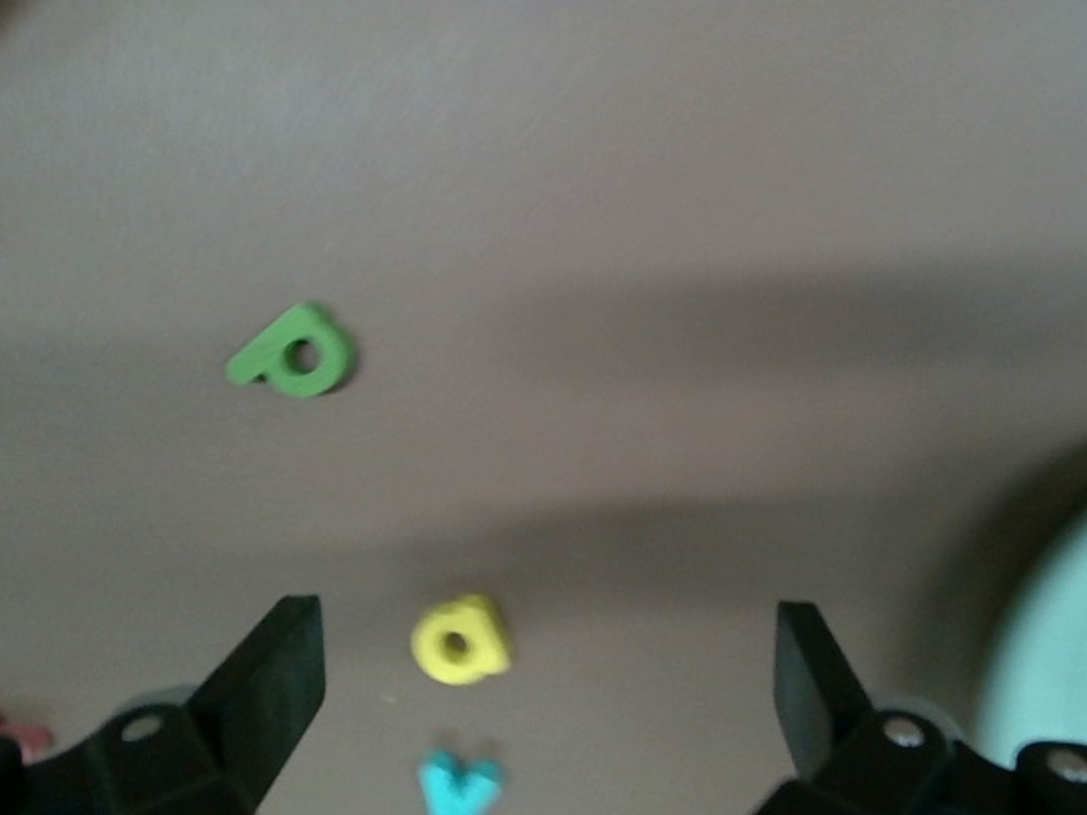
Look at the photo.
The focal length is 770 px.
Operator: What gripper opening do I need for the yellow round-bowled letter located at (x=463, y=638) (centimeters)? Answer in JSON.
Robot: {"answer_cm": 3.0}
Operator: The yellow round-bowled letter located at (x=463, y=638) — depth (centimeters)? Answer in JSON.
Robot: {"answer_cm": 24.6}
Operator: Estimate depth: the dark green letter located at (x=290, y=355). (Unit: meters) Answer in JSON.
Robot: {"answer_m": 0.225}
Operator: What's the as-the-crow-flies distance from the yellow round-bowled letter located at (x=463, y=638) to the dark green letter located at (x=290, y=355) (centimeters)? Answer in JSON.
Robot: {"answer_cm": 10.4}
